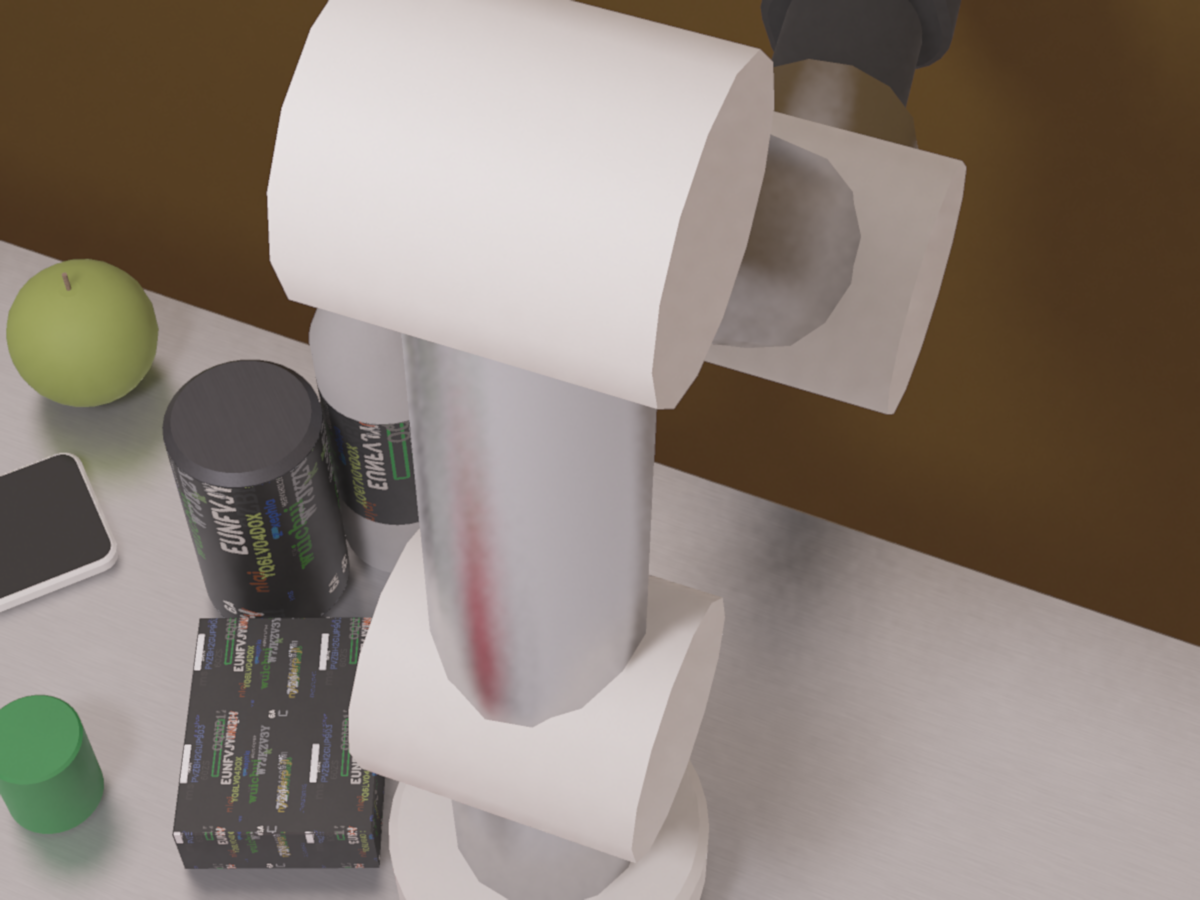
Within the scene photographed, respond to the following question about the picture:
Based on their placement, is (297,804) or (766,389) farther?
(766,389)

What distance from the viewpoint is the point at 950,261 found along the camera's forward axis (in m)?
1.32

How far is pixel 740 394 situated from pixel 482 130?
0.98 meters

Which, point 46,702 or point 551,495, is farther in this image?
point 46,702

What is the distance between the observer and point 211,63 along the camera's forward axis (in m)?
1.47

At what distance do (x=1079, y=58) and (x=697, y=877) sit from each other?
1.725 ft

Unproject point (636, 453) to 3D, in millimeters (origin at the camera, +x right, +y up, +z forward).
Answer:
(11, -1, 651)

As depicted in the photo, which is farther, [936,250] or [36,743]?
[36,743]

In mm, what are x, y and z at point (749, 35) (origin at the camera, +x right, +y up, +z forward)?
(86, 238, 1245)

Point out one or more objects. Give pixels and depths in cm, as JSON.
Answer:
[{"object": "cylinder", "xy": [47, 765], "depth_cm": 88.3}]

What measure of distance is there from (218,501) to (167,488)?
0.466ft

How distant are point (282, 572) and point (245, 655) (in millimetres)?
39

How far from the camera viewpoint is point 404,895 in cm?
86.7

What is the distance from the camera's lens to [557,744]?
2.431 ft

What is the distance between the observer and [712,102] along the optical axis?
54.0cm

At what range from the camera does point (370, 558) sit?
3.250ft

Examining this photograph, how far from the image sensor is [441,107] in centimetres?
54.7

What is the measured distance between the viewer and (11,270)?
3.617 ft
